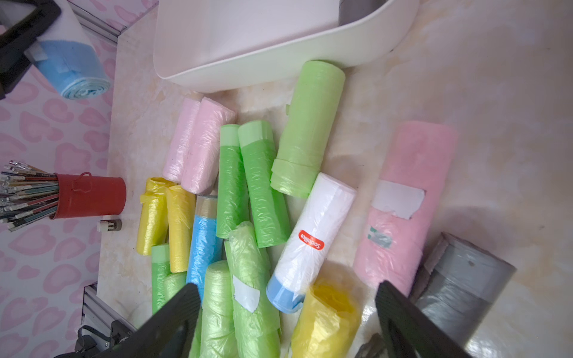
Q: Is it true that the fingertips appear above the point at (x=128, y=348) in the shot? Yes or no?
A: yes
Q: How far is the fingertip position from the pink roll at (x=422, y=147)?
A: about 140 millimetres
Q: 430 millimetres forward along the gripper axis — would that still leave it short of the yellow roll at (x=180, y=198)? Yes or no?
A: no
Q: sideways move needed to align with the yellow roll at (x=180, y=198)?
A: left: 169 millimetres
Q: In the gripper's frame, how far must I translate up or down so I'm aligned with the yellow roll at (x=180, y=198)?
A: down: 81 millimetres
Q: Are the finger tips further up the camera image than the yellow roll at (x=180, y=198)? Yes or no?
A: no
